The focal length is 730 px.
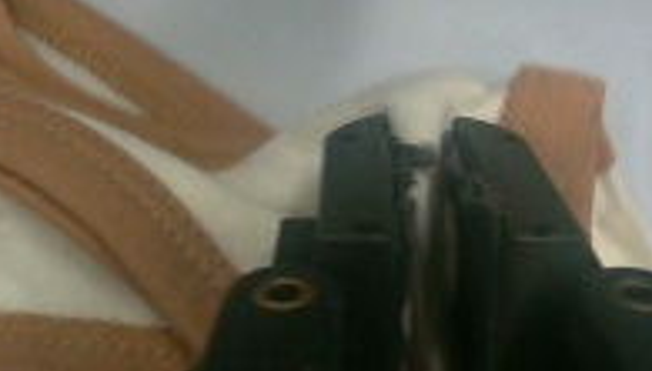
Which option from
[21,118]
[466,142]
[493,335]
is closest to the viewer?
[493,335]

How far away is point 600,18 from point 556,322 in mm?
80

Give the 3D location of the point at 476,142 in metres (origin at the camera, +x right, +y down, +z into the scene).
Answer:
(0.021, -0.006, 0.101)

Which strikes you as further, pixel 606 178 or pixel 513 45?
pixel 513 45

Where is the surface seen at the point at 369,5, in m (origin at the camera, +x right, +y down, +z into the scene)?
(0.009, -0.036, 0.144)

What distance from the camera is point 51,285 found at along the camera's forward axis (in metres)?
0.118

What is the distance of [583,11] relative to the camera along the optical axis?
0.138 meters

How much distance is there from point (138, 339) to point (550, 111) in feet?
0.238

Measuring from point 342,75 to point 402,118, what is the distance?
0.023 m

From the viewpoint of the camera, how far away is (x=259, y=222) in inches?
4.58

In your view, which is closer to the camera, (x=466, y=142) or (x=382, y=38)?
(x=466, y=142)

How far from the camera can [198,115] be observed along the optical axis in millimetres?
133

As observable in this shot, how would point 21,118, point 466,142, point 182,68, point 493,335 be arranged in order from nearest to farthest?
point 493,335 < point 466,142 < point 21,118 < point 182,68

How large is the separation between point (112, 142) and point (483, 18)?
7.3 cm

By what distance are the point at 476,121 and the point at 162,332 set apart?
0.190 feet

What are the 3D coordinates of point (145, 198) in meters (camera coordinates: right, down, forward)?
(-0.028, 0.002, 0.115)

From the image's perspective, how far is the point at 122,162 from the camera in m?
0.119

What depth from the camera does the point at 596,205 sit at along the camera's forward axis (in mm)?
110

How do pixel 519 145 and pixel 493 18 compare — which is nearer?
pixel 519 145

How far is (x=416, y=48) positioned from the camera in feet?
0.459

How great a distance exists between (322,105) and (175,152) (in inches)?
1.09

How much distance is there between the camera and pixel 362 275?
8.1cm

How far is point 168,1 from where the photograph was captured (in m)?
0.150
